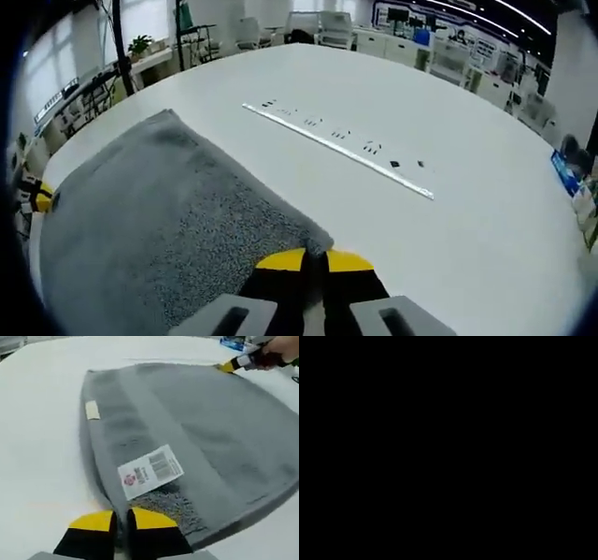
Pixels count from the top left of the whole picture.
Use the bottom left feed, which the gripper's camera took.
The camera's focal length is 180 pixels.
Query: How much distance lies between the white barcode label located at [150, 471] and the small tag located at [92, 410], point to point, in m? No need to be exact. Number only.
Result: 0.13
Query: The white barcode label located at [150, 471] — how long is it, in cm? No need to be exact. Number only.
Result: 5
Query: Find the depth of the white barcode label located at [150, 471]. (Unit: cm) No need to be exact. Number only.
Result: 14
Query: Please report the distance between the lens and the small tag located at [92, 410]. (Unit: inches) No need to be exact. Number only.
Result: 9
